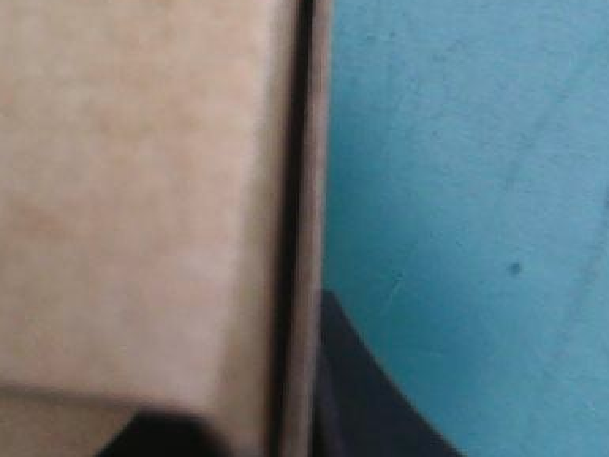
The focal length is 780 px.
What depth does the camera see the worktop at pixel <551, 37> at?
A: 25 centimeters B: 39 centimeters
A
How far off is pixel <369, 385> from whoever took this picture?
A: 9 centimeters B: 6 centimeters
A
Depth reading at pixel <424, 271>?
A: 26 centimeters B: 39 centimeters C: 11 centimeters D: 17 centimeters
A
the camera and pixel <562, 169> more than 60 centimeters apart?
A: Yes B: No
B
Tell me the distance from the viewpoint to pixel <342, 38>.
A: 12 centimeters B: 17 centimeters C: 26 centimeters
C
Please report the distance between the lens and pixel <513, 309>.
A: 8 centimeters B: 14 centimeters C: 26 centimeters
C
